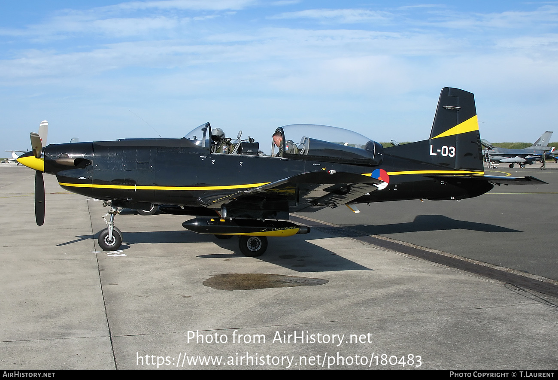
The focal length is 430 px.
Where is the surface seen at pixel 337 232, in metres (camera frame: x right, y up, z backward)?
(1.45, -1.05, -10.73)

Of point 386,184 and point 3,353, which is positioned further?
point 386,184

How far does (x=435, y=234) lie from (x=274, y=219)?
14.9 feet

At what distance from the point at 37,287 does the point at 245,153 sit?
425 centimetres

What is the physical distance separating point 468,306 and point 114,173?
19.6 ft

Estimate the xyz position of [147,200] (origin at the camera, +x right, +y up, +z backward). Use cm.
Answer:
(-240, -20, -785)

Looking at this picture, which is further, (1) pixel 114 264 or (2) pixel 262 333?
(1) pixel 114 264

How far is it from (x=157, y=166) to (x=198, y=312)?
3708 millimetres

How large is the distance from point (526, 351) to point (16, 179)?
3646cm

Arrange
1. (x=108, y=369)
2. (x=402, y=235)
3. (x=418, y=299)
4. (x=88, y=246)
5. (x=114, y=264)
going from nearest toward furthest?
1. (x=108, y=369)
2. (x=418, y=299)
3. (x=114, y=264)
4. (x=88, y=246)
5. (x=402, y=235)

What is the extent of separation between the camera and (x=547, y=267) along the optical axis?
6879 millimetres

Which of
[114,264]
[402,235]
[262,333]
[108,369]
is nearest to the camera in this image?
[108,369]

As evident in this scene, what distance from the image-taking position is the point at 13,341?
388 cm

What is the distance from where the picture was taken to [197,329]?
4.27 meters

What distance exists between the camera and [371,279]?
6.23 metres

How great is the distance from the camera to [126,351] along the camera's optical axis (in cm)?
374

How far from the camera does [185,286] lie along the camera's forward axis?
5.81 metres

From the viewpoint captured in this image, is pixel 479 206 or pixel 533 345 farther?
pixel 479 206

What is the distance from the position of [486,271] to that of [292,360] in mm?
4475

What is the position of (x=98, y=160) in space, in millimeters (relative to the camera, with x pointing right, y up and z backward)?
(-3201, 525, -7648)

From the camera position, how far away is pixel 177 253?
7898 mm

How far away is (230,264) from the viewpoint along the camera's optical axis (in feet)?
23.5

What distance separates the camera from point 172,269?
22.0 ft
